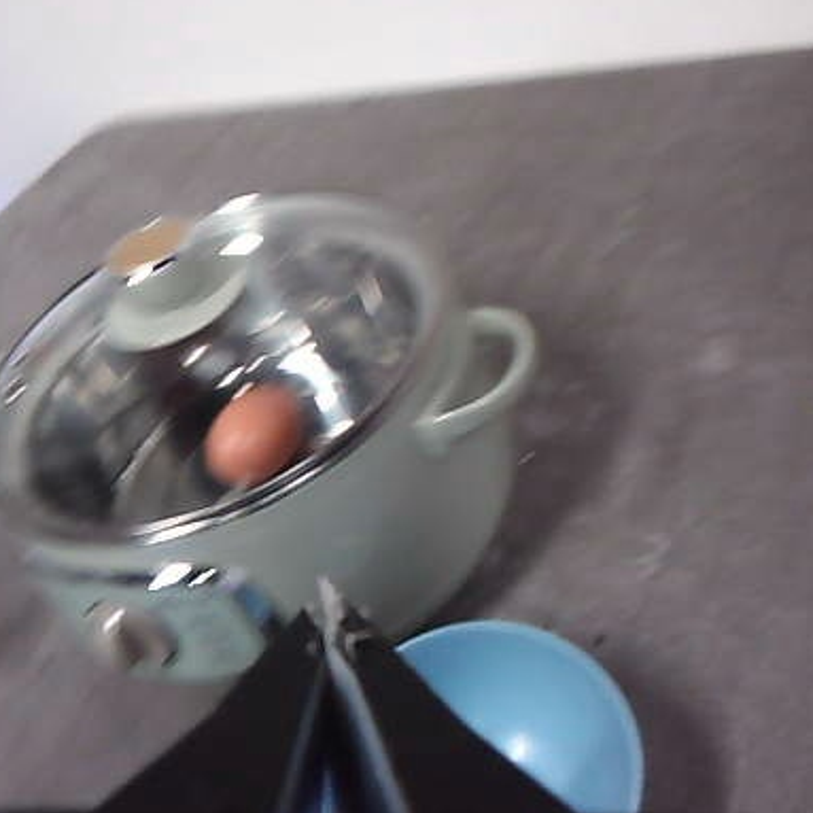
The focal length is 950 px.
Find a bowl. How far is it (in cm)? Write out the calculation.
Pixel: (538, 714)
Edges: (448, 626), (643, 782)
Size in pixels = √((643 - 448)² + (782 - 626)²) = 250 px
True size ≈ 9.4 cm
Depth = focal length × true size / size in pixels = 950 × 9.4 / 250 = 35.7 cm
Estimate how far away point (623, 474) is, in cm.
48.9
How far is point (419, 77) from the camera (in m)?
0.87
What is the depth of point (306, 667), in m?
0.11
